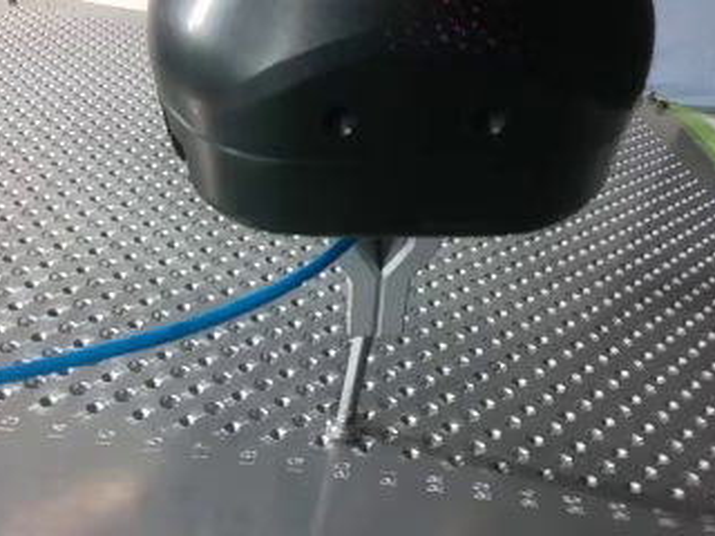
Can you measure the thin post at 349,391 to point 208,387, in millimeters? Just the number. 69
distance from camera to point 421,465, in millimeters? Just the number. 295
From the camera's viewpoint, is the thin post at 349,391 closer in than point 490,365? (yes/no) Yes
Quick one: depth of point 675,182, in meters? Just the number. 0.632
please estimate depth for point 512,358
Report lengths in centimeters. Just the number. 37.5
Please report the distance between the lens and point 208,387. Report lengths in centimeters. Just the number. 31.1
